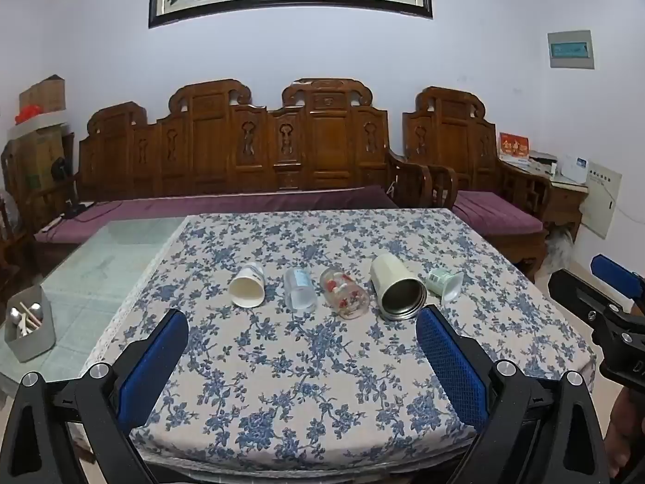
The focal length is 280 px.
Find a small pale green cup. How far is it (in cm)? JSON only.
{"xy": [445, 283], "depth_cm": 50.8}
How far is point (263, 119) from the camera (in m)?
1.55
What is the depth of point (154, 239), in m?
0.82
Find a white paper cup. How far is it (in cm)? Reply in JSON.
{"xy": [248, 285], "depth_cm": 52.9}
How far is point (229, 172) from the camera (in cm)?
160.3
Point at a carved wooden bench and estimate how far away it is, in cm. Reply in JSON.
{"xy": [257, 156], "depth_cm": 158.9}
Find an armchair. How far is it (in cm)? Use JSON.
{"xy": [480, 165], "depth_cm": 157.5}
